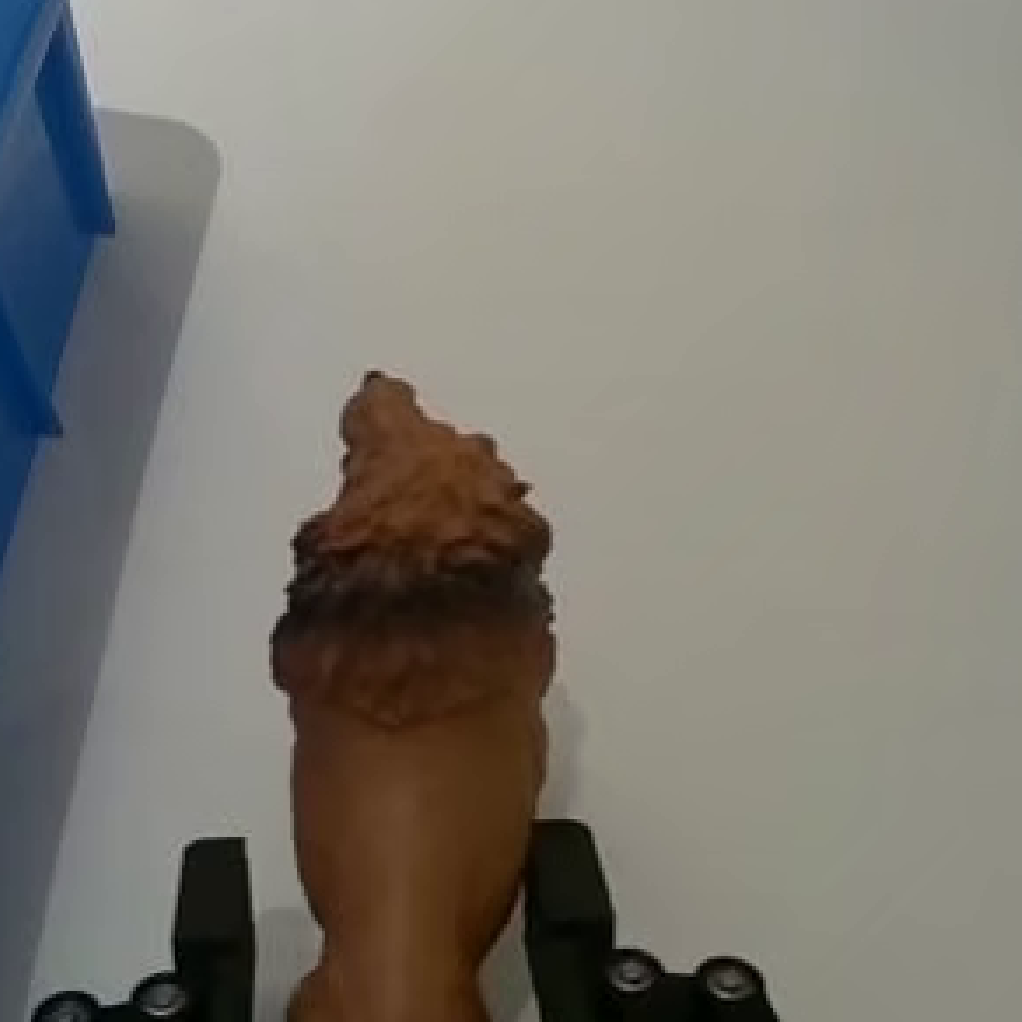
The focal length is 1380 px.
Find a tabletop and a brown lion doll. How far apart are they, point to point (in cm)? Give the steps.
Tabletop: pixel (915, 218), depth ≈ 26.2 cm
Brown lion doll: pixel (414, 747), depth ≈ 15.5 cm
Difference across the image ≈ 13.1 cm
Depth difference = 26.2 - 15.5 = 10.7 cm
Straight-line distance = √(difference across the image² + depth difference²) = √(13.1² + 10.7²) = 16.9 cm
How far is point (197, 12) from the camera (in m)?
0.295
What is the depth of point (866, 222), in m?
0.262
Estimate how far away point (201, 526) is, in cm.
23.0
